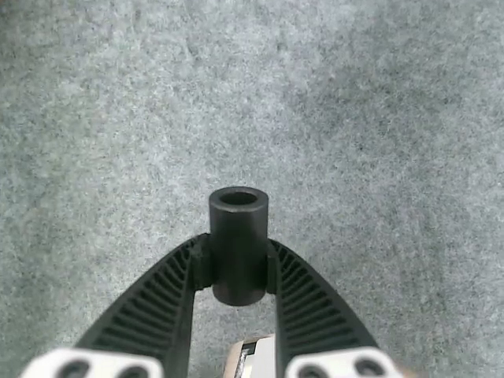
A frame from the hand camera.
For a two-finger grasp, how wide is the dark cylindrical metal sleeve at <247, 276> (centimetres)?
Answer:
About 2.0 centimetres.
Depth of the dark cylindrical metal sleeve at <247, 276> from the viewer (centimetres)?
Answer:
About 12.2 centimetres.
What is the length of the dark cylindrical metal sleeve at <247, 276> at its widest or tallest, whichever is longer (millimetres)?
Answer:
About 42 millimetres.
